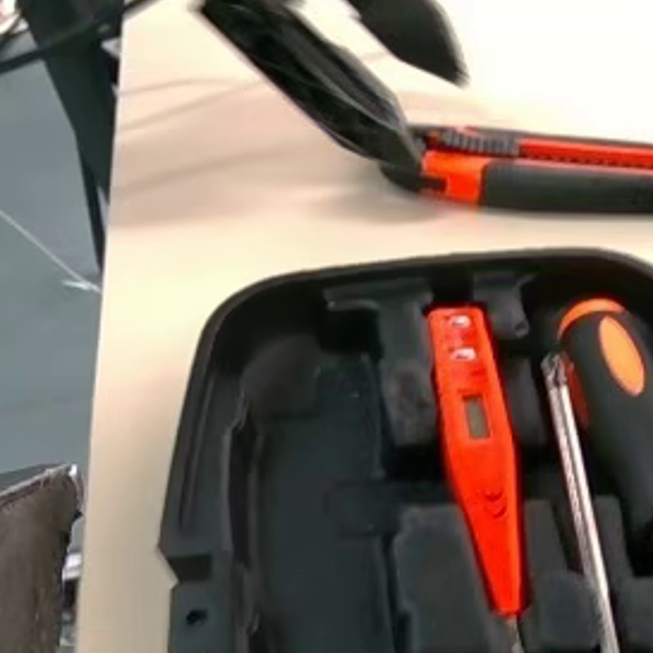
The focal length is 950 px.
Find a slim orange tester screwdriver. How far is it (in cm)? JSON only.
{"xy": [472, 407], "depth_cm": 25.0}
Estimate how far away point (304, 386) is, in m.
0.284
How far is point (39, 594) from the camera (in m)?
0.088
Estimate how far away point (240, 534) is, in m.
0.237
